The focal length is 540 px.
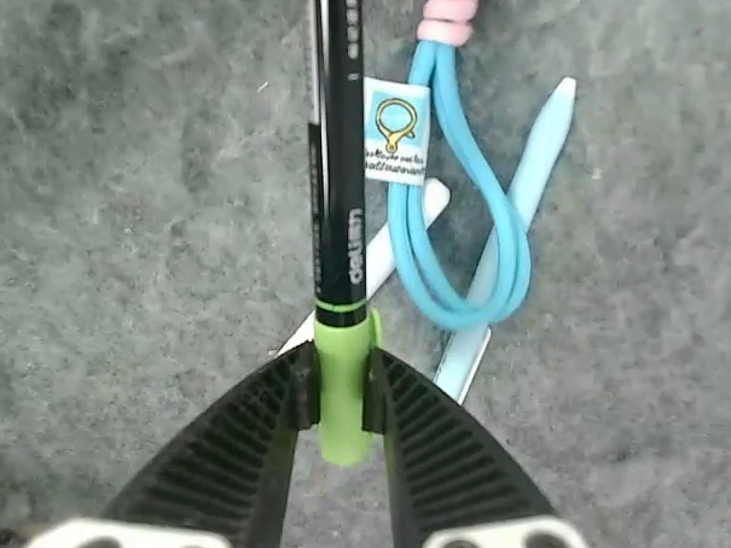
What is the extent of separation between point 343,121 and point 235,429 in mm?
62

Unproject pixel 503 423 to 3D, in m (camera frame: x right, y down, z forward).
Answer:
(0.053, 0.058, 0.210)

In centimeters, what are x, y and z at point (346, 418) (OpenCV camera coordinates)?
(-0.5, 3.5, 13.3)

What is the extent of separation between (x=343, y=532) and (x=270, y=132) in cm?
15.9

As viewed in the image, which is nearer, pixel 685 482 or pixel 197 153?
pixel 197 153

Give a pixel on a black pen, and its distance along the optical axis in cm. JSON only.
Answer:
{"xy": [336, 168], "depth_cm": 11.1}

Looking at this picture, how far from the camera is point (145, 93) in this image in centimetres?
16.9

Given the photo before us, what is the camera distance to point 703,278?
7.72 inches

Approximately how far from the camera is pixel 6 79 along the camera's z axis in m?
0.17

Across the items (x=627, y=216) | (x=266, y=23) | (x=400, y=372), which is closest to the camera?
(x=400, y=372)

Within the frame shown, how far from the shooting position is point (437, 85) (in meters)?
0.16

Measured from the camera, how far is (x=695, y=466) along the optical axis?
219 mm

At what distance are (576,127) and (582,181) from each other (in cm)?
1.8

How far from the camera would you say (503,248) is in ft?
0.55

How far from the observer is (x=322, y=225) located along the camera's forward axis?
11.6 centimetres

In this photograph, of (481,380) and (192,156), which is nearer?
(192,156)

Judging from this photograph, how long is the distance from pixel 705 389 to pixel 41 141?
9.87 inches

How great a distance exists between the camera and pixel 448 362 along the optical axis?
0.631 feet
